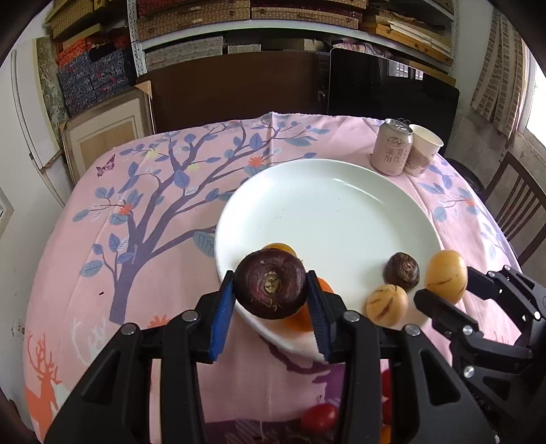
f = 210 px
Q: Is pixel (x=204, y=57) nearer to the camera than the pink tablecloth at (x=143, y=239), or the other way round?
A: pink tablecloth at (x=143, y=239)
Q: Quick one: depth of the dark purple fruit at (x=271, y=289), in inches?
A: 4.2
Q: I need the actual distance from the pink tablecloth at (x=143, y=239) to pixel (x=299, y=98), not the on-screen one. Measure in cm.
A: 97.6
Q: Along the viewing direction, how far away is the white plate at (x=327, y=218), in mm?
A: 255
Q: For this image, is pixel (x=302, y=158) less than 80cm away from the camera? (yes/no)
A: Yes
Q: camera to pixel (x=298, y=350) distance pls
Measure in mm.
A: 134
